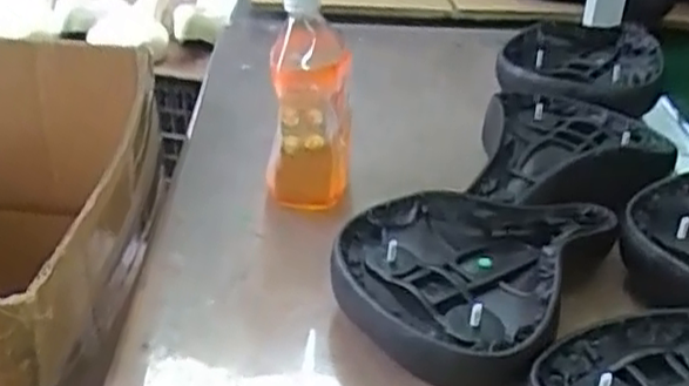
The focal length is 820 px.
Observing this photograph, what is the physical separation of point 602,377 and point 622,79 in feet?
1.50

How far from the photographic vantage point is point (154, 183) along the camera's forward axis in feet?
2.75

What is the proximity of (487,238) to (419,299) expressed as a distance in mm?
88

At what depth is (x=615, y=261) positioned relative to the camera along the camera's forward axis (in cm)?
66.4

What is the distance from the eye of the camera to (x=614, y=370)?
525 mm

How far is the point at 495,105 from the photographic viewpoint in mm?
746

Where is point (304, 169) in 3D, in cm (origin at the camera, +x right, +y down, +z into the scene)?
(-3.5, -2.0, 71.7)

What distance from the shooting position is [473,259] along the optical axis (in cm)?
61.8

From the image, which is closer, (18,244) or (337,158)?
(337,158)

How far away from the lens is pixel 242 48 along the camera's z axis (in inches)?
40.03

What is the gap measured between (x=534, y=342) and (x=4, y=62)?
0.66 m

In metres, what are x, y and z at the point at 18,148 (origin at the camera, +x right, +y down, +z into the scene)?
(-0.379, -0.052, 0.939)

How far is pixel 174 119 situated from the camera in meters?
1.54

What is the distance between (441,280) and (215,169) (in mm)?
321

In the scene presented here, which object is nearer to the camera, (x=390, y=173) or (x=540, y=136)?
(x=540, y=136)

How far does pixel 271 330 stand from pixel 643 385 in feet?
0.88

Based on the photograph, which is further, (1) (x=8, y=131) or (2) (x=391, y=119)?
(2) (x=391, y=119)

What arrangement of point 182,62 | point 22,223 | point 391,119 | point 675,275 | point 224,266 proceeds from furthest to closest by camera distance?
1. point 182,62
2. point 391,119
3. point 22,223
4. point 224,266
5. point 675,275

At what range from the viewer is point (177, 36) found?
1.54 meters

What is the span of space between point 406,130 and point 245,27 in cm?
27.3

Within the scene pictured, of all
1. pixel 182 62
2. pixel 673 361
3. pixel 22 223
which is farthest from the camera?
pixel 182 62

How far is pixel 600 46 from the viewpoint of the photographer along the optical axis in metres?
0.93

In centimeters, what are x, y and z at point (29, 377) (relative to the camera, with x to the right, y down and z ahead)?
(-22.3, 13.1, 56.9)
